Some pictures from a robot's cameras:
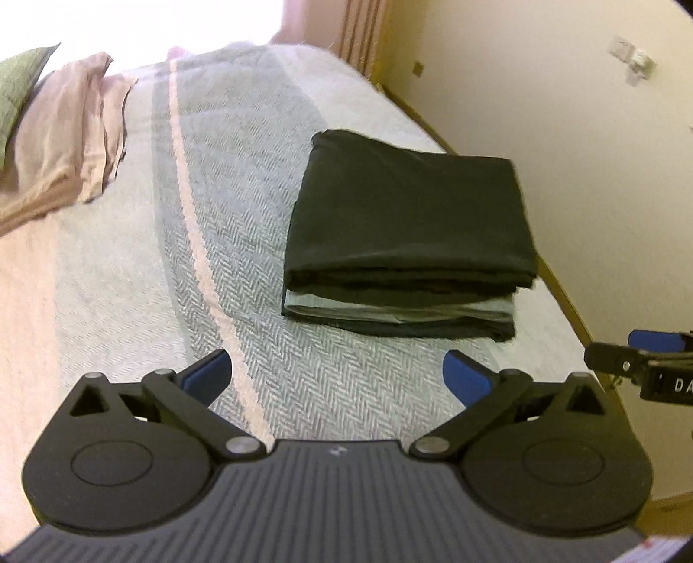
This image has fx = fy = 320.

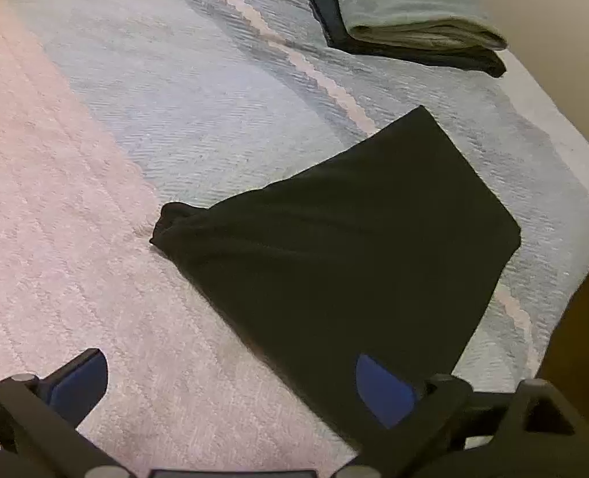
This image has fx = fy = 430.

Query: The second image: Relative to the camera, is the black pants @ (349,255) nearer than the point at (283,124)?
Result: yes
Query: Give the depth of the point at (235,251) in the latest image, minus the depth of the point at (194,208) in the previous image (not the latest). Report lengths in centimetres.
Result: -17.7 centimetres
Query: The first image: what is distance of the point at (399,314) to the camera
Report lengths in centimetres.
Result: 40.6 centimetres
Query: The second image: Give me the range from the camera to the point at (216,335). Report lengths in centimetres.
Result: 32.6 centimetres
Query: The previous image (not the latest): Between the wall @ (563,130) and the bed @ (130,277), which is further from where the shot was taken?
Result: the wall
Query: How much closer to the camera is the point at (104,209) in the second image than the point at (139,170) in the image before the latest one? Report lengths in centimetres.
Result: 18.5 centimetres
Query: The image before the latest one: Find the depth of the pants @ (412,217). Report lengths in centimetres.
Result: 38.9 centimetres
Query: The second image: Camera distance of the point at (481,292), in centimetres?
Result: 37.9 centimetres
